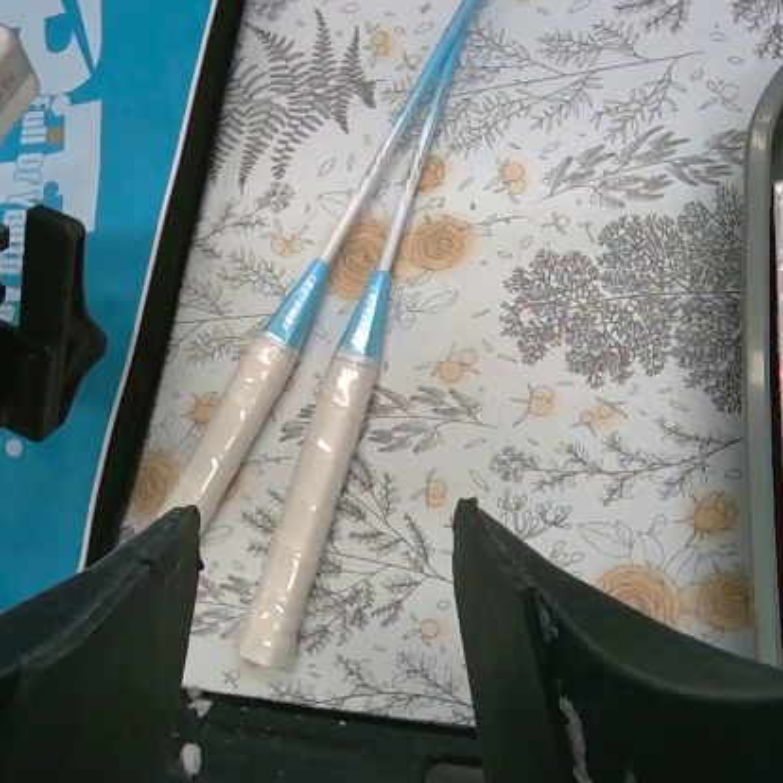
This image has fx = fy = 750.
Which direction, left or right, would you tug the blue cover @ [114, 34] to get it farther from the middle of the image?
Left.
For someone facing the lens head-on, which arm, left or right, would have to reach across their body to touch the blue cover @ [114, 34]?
Left.
